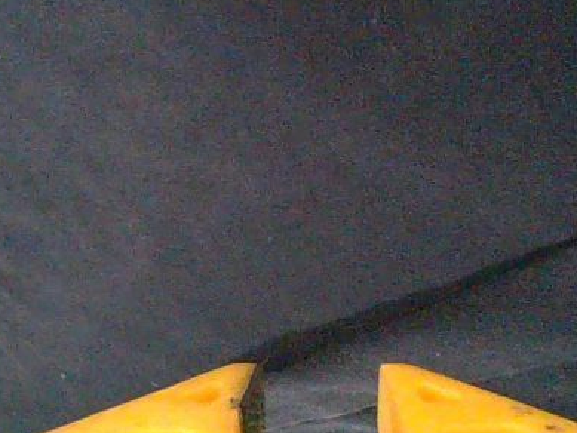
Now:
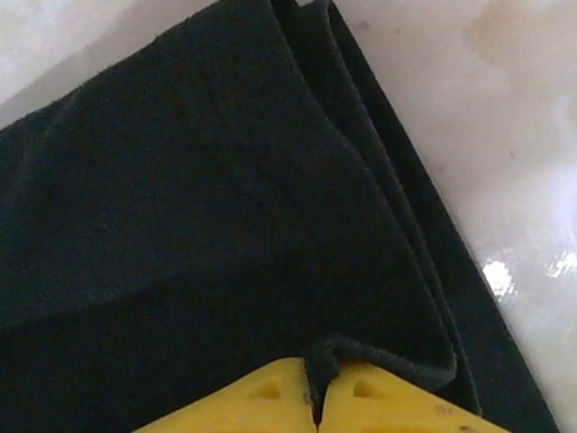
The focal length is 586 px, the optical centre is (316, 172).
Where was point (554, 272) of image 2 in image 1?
out of view
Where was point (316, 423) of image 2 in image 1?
on the gripper
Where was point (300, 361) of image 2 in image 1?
on the gripper
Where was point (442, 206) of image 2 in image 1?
out of view
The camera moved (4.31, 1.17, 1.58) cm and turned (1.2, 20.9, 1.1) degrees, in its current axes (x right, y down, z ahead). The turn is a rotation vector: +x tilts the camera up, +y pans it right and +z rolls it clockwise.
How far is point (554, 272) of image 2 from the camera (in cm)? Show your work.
Match in image 1: out of view, so can't triangulate
Estimated depth ≈ 12.5 cm
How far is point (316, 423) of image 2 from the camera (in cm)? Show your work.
Match in image 1: it moves with the camera, so can't triangulate
Estimated depth ≈ 7.2 cm
